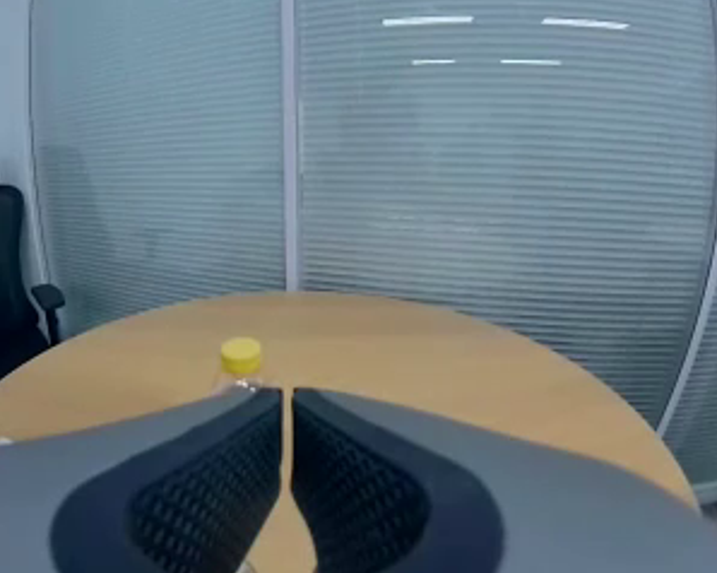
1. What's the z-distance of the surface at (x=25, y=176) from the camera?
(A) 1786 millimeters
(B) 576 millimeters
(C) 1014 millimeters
C
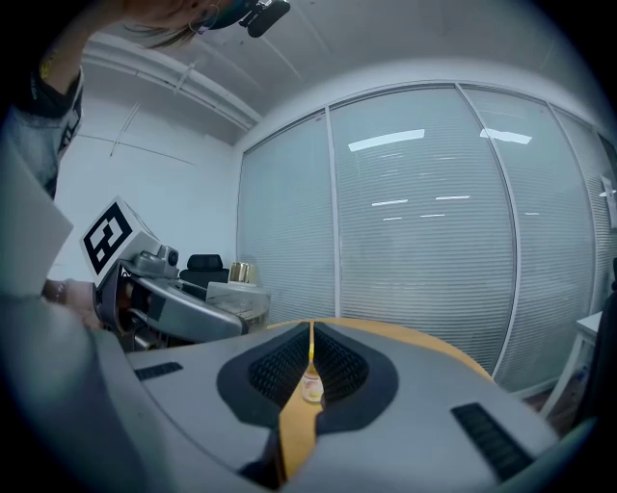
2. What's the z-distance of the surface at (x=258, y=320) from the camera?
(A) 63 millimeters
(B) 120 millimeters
B
